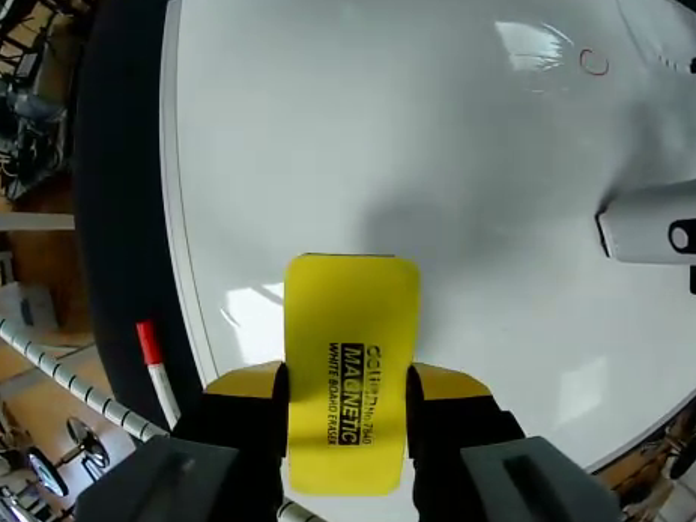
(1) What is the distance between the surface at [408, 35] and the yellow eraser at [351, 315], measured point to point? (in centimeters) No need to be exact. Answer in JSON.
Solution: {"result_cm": 21}
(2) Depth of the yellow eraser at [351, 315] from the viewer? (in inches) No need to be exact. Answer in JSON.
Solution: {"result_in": 4}
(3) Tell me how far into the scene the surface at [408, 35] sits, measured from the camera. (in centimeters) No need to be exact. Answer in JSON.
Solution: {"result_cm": 19}
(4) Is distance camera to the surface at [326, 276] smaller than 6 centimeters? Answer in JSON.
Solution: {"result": false}
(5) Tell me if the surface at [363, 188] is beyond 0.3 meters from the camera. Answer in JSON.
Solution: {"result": false}
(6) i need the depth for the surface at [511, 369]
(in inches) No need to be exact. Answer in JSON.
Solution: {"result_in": 8}
